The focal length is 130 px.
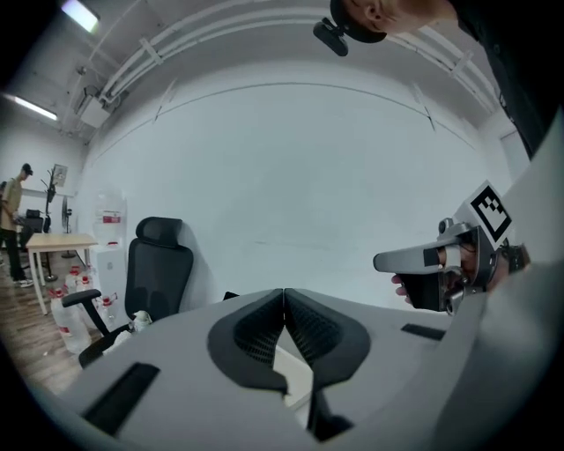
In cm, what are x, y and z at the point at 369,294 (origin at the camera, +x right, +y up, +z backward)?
(45.8, -36.9, -57.9)

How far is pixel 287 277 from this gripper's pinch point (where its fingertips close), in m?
0.552

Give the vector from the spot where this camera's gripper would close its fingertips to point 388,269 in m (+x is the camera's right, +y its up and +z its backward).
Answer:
(0.129, -0.004, -0.032)

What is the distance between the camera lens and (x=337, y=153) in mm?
632

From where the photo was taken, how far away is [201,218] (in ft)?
2.239

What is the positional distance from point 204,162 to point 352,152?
868 millimetres

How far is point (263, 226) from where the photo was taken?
64.9cm

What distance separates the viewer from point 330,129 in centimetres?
64.1

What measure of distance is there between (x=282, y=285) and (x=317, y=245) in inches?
10.40

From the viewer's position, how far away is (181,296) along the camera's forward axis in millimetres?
539

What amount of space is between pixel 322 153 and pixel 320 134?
0.130 m

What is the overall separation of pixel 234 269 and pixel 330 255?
48.4cm

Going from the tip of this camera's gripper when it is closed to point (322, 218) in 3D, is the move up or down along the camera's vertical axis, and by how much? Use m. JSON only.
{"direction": "up", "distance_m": 0.086}

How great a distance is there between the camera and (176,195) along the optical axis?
0.708 metres

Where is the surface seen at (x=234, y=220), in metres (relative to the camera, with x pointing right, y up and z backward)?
(-0.246, 0.021, -0.664)

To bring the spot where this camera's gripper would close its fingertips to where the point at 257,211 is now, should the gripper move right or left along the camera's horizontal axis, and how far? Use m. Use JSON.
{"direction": "left", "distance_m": 0.132}

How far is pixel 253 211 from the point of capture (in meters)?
0.658

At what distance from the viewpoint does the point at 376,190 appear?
0.605 metres

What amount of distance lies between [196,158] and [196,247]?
21.88 inches

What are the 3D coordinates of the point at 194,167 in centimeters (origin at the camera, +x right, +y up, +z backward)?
(-55.3, 35.8, -70.8)

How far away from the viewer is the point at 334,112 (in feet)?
2.109

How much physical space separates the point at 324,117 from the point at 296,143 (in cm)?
26.2

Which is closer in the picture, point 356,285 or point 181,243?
point 356,285
